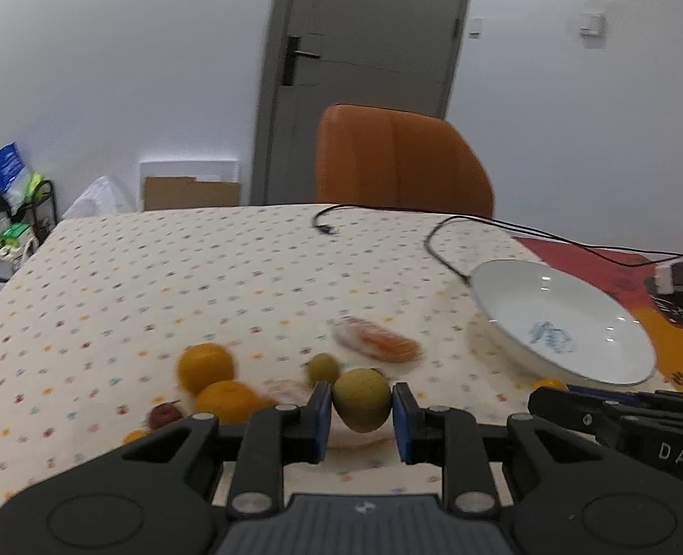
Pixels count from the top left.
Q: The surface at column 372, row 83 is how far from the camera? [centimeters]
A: Approximately 151.9 centimeters
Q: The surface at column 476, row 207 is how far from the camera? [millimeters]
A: Approximately 792 millimeters
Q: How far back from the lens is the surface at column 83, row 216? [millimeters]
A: Approximately 1257 millimeters
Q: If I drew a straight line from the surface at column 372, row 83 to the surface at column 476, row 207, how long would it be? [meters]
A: Approximately 1.023 meters
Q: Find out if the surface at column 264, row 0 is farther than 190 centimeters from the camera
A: No
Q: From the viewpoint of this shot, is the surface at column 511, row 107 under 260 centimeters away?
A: Yes
